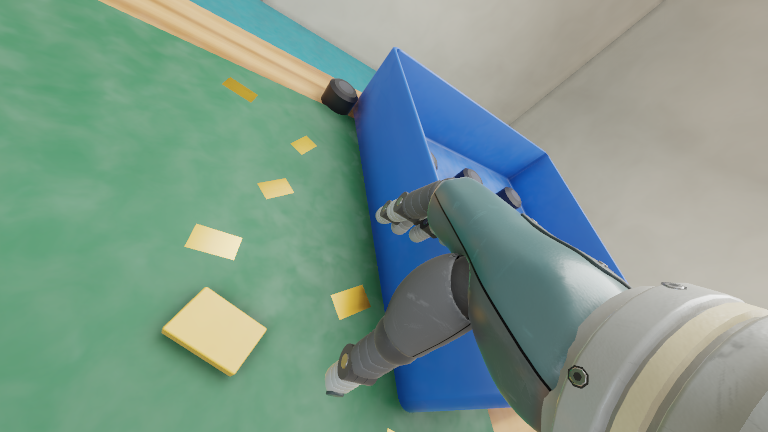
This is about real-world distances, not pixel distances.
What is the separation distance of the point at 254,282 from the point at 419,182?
23.1 cm

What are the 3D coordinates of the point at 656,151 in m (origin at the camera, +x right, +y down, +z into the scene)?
(2.291, -0.542, 2.319)

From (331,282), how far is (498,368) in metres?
0.294

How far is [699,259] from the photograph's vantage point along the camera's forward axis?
2.014m

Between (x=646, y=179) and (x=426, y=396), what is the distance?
3027 mm

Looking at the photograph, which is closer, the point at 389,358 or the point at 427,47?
the point at 389,358

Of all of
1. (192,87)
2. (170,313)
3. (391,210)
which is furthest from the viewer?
(192,87)

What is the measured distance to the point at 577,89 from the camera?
2.921 meters

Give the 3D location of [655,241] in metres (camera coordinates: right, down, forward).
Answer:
(2.183, 0.205, 2.218)

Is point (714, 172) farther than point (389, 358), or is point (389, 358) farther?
point (714, 172)

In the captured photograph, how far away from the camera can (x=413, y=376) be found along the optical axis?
1.025ft

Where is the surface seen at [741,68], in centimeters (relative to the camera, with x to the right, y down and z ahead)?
(263.1, -108.5, 203.0)

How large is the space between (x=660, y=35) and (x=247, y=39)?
356.7 centimetres

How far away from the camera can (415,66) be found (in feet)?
1.782

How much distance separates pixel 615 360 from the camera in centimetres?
5.2

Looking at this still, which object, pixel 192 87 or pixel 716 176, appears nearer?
pixel 192 87

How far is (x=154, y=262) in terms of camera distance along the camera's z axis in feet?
0.826

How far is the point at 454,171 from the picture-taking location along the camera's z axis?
0.717 m

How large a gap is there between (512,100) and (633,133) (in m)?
1.189

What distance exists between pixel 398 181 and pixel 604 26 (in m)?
3.465

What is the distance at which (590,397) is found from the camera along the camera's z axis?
52mm

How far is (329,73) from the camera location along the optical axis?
6.810 feet

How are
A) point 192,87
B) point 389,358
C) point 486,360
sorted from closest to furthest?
point 486,360, point 389,358, point 192,87
